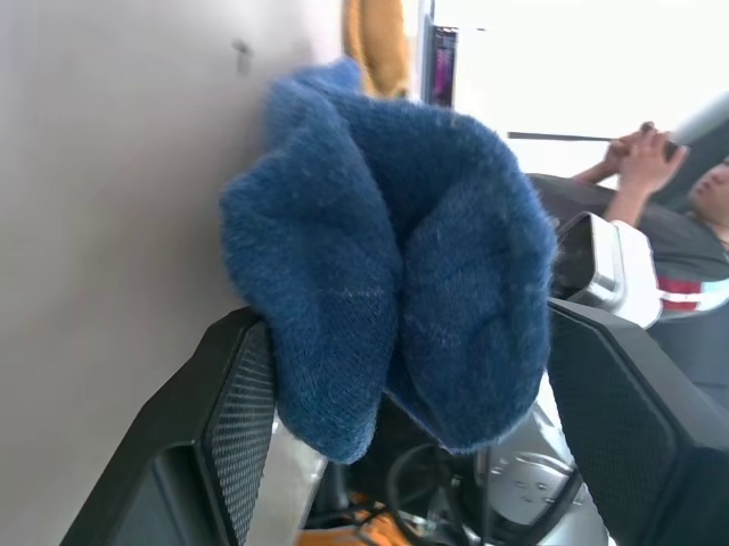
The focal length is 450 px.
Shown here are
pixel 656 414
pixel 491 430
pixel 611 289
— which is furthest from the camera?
pixel 611 289

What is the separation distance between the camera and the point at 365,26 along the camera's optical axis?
0.218 metres

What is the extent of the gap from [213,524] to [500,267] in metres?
0.063

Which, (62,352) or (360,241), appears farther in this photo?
(360,241)

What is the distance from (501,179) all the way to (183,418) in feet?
0.215

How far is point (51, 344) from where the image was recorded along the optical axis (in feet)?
0.217

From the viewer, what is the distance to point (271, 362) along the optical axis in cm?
9.0

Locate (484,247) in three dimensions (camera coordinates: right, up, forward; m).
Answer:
(0.022, 0.005, 0.084)

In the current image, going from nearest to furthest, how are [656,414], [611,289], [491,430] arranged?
[656,414] < [491,430] < [611,289]

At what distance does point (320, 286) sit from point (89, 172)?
4.5cm

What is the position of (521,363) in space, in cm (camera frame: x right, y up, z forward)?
(2.8, -1.6, 8.1)

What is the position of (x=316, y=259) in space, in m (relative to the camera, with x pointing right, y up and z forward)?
(-0.010, 0.003, 0.090)

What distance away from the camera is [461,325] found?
0.088m

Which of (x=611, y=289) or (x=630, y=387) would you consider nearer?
(x=630, y=387)

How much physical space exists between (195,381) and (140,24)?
64 millimetres

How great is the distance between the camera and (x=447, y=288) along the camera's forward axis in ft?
0.291

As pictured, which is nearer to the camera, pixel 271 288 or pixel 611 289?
pixel 271 288

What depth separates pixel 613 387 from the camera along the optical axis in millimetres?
71

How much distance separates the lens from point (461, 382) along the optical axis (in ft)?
0.292

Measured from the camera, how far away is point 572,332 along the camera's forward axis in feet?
0.271

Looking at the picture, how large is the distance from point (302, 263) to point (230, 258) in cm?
1.4

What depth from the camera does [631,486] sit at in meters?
0.067
